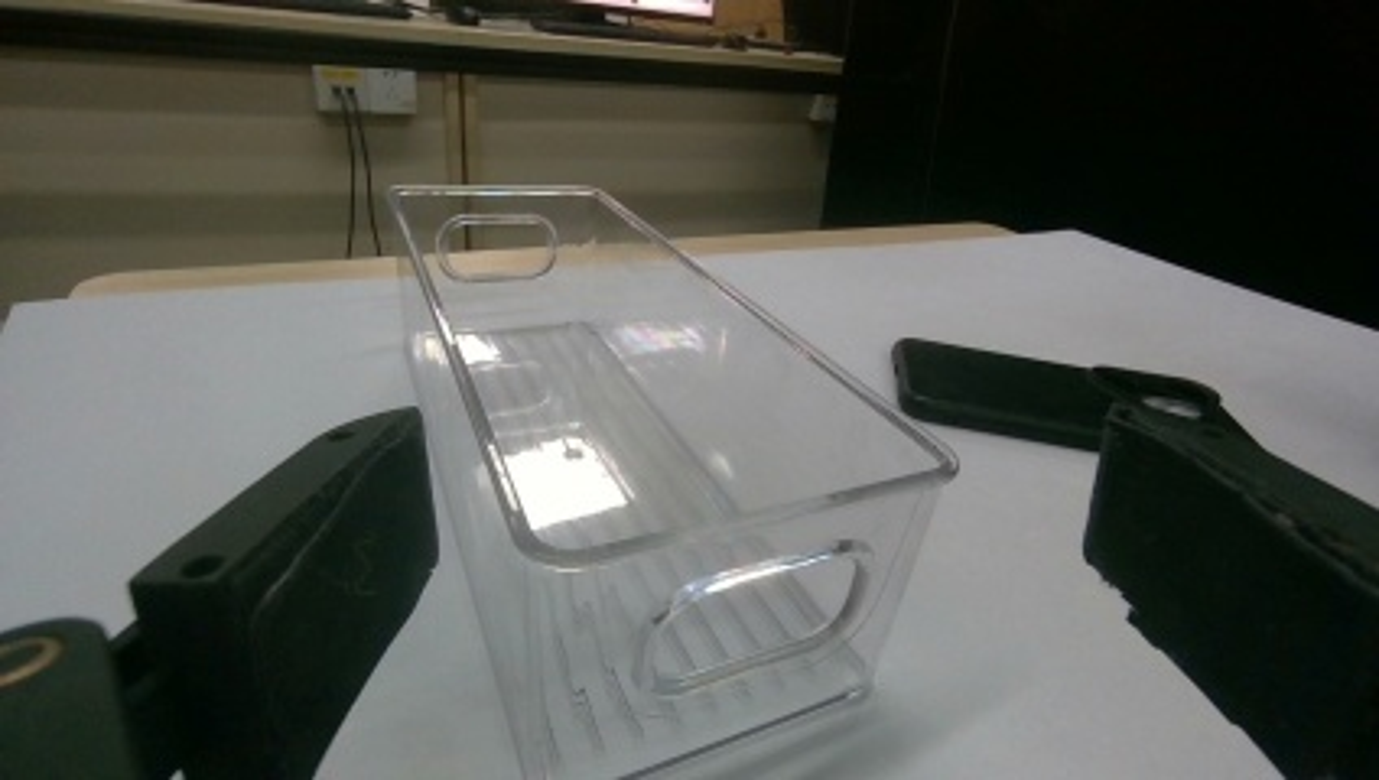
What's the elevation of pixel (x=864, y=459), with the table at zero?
~5.9 centimeters.
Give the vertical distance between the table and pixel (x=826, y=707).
~0.0 centimeters.
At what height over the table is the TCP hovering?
~9.9 centimeters.
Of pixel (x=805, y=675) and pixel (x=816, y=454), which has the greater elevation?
Pixel (x=816, y=454).
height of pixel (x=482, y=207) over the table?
~6.8 centimeters.
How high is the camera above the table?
~15.9 centimeters.
